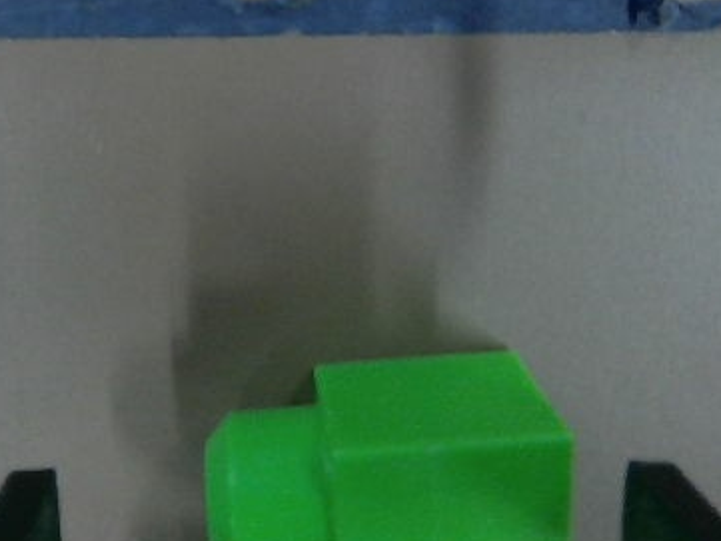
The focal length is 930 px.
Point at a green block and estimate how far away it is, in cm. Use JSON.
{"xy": [398, 504], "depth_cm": 14.2}
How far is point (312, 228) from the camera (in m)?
0.17
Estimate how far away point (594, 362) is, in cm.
17.5
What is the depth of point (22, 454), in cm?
17.3
